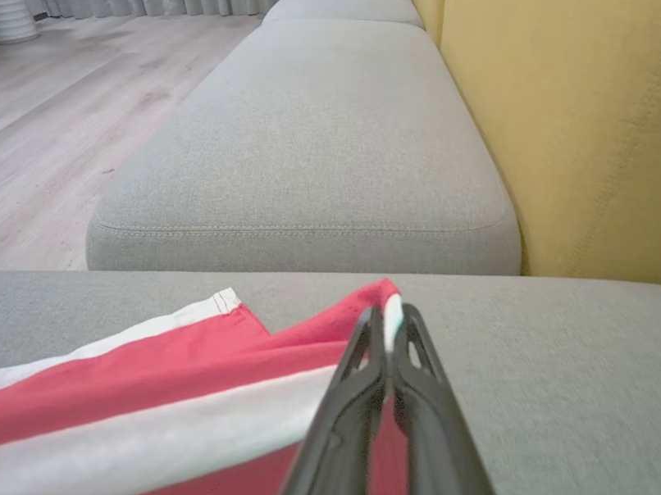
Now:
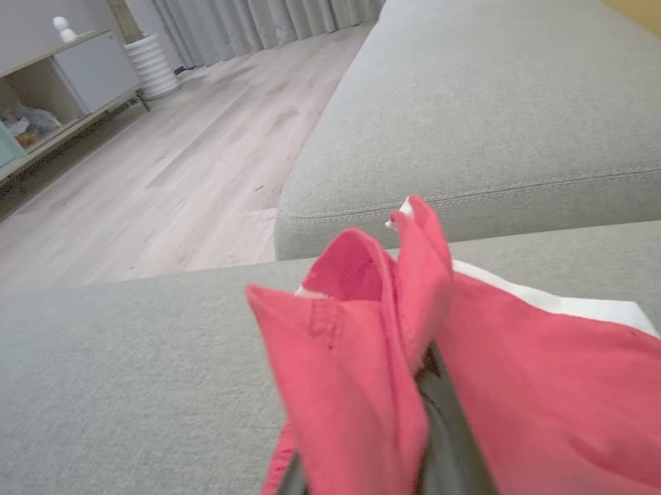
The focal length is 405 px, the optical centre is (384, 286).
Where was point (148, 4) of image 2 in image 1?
out of view
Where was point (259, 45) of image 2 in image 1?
[141, 10]
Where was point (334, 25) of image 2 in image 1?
[228, 9]
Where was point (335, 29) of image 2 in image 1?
[228, 13]
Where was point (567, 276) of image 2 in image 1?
[286, 316]
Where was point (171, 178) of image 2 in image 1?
[5, 142]
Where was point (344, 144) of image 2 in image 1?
[170, 161]
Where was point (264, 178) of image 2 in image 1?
[117, 161]
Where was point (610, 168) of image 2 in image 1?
[381, 224]
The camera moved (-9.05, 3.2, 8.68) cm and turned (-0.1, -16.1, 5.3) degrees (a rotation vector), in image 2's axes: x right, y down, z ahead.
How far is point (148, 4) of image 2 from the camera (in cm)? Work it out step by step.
Same point in image 1: out of view, so can't triangulate
Depth by eye ~ 310.1 cm
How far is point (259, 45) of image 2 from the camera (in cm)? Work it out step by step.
Same point in image 1: (141, 10)
Lens distortion: too large to triangulate
Depth by eye ~ 328.3 cm
